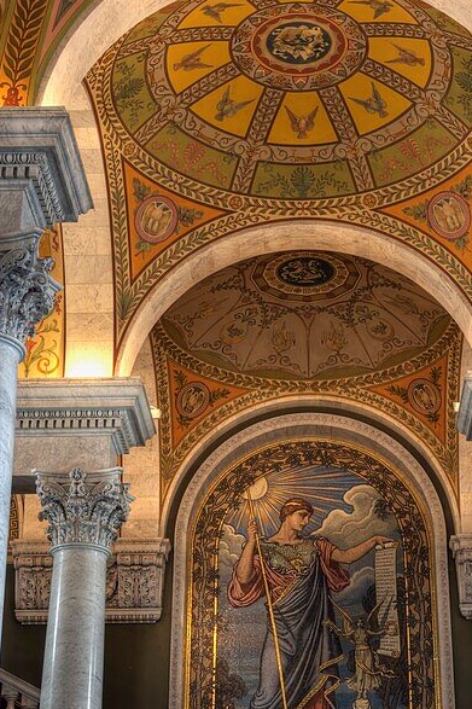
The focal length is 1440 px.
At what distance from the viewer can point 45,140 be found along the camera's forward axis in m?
8.16

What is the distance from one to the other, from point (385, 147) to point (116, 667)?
5748 mm

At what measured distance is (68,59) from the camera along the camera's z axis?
29.3ft

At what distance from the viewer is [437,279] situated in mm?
12248

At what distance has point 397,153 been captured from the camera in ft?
40.5

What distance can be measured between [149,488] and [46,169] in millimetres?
6980

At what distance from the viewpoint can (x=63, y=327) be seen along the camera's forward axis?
1180 cm

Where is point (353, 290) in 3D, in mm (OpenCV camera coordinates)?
(1222, -667, 15023)

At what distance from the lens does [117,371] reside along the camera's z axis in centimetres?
1166

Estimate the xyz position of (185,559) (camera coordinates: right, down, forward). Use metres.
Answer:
(-0.52, 2.11, 14.77)

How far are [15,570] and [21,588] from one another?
20cm

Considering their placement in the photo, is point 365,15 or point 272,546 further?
point 272,546

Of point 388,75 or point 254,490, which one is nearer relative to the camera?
point 388,75

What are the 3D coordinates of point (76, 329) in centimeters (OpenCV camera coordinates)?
(-129, -20, 1181)

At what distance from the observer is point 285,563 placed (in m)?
14.8

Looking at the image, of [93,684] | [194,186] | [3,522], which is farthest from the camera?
[194,186]

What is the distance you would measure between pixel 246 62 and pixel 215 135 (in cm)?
77

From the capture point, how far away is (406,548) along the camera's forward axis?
14.9m

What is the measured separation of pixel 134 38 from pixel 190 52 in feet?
1.83

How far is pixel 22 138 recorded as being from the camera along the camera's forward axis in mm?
8179

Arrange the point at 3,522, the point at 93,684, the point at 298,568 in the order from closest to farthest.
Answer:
1. the point at 3,522
2. the point at 93,684
3. the point at 298,568

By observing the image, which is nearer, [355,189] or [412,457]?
[355,189]

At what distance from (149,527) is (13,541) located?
1350 mm
